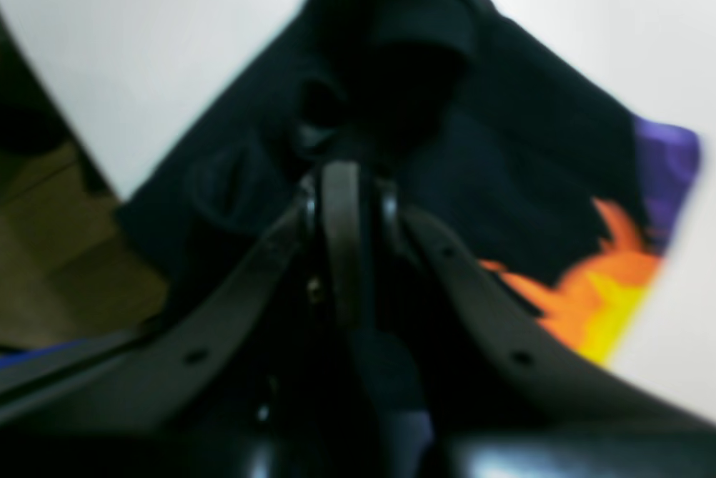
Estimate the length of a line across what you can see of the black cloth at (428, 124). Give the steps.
Physical size: about 19.3 cm
Opposite edges: (177, 145), (624, 108)
Apparent size = sqrt((624 - 177)^2 + (145 - 108)^2) = 449 px
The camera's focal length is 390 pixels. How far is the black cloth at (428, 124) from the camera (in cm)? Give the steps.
Depth = focal length * physical size / apparent size = 390 * 19.3 / 449 = 16.8 cm
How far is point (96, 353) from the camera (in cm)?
23.0
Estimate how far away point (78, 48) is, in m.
0.199
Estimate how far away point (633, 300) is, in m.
0.166
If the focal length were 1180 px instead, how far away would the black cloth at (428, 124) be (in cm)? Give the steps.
Depth = focal length * physical size / apparent size = 1180 * 19.3 / 449 = 50.7 cm
